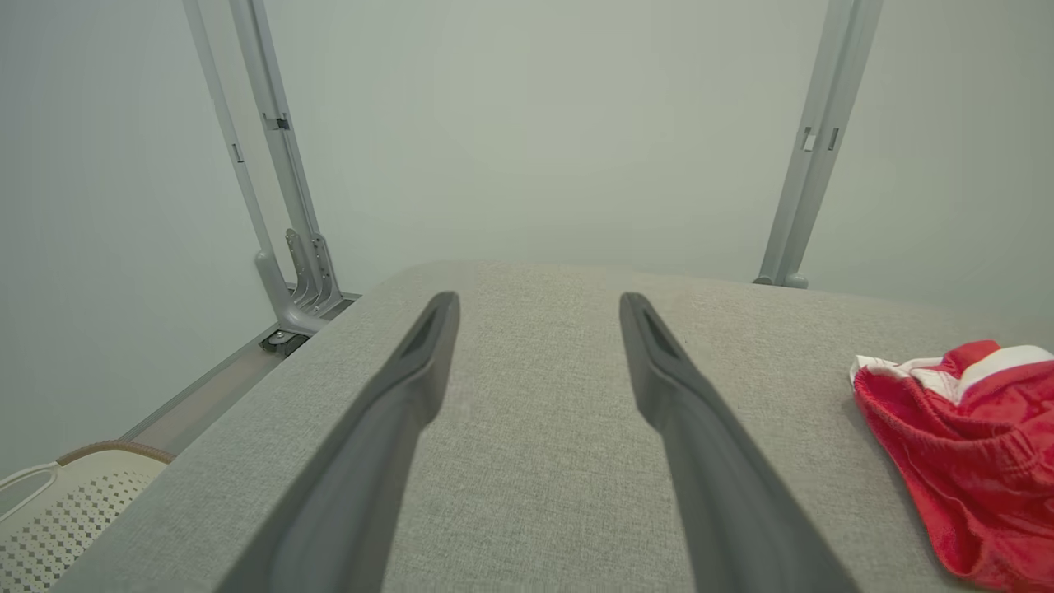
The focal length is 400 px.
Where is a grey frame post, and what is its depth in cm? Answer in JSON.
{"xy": [851, 23], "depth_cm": 55.0}
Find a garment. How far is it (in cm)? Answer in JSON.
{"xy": [957, 408], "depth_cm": 23.5}
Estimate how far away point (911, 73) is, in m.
0.557
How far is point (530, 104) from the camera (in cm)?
70.2
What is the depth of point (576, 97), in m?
0.679
